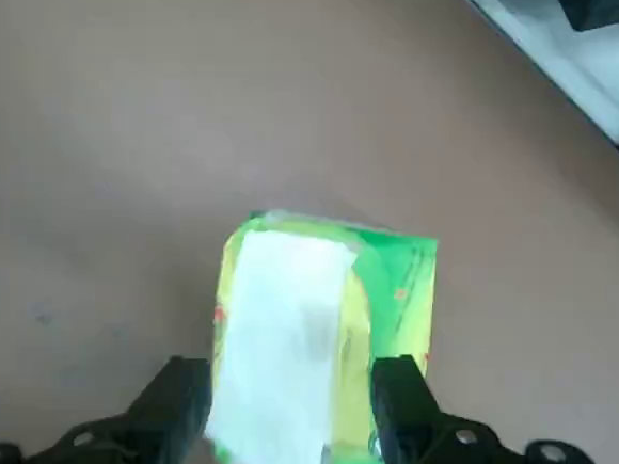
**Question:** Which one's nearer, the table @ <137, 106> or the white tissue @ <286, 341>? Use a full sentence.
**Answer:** Comparing how far the table @ <137, 106> and the white tissue @ <286, 341> are from the camera, the nearer is the white tissue.

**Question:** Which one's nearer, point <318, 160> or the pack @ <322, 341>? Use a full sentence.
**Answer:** Comparing how far point <318, 160> and the pack @ <322, 341> are from the camera, the nearer is the pack @ <322, 341>.

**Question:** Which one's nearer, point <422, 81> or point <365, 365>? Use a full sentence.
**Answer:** Comparing how far point <422, 81> and point <365, 365> are from the camera, the nearer is point <365, 365>.

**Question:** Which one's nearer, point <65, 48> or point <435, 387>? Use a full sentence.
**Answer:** Comparing how far point <65, 48> and point <435, 387> are from the camera, the nearer is point <65, 48>.

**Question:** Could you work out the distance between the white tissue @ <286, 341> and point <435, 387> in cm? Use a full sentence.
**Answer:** The straight-line distance between the white tissue @ <286, 341> and point <435, 387> is 12.8cm.

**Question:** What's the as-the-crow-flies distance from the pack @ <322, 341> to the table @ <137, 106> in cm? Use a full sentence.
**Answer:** A string stretched from the pack @ <322, 341> to the table @ <137, 106> would measure 17.0cm.

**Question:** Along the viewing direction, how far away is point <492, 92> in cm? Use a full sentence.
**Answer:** Point <492, 92> is at a depth of 27.6cm.

